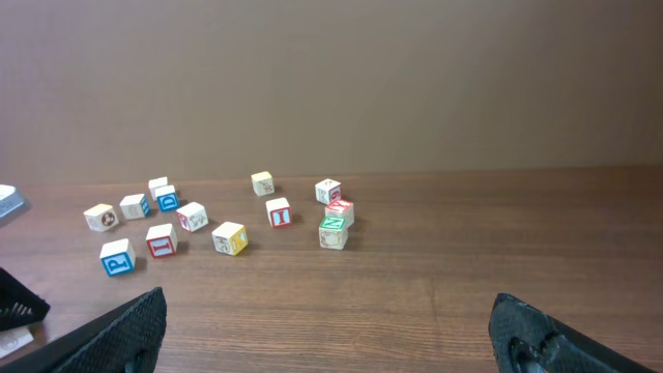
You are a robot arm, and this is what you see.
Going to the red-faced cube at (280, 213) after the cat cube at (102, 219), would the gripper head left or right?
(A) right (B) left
A
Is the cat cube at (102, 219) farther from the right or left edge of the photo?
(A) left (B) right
B
